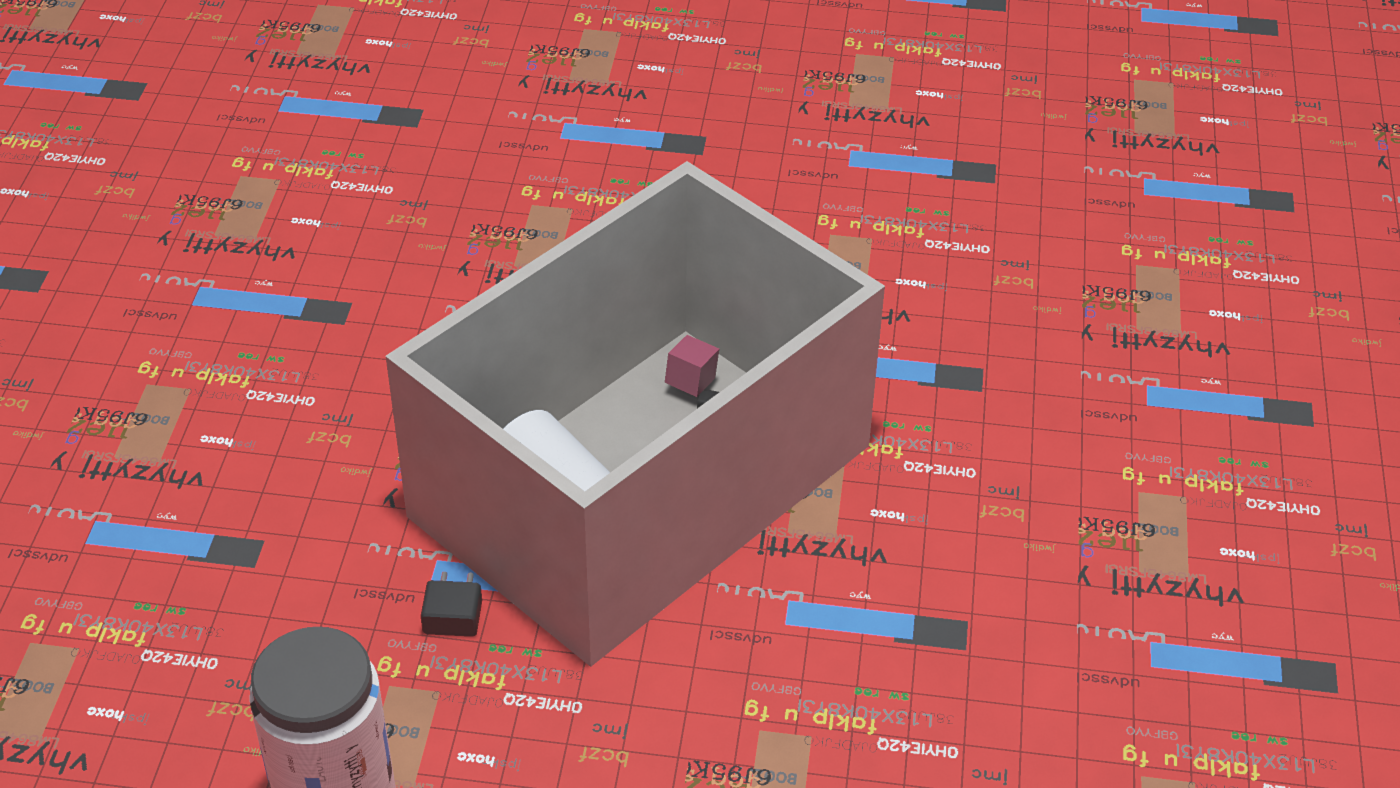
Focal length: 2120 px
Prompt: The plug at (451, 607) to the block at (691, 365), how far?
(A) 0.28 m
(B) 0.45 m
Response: A

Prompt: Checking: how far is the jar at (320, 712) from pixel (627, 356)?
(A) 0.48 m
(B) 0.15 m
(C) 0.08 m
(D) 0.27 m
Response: A

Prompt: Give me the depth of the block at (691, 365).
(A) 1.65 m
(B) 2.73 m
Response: A

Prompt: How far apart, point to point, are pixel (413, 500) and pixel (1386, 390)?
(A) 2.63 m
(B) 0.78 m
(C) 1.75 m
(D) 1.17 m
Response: B

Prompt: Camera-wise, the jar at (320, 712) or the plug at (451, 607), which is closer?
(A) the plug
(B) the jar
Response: B

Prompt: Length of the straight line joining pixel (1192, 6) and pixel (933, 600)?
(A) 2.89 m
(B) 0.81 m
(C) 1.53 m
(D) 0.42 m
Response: B

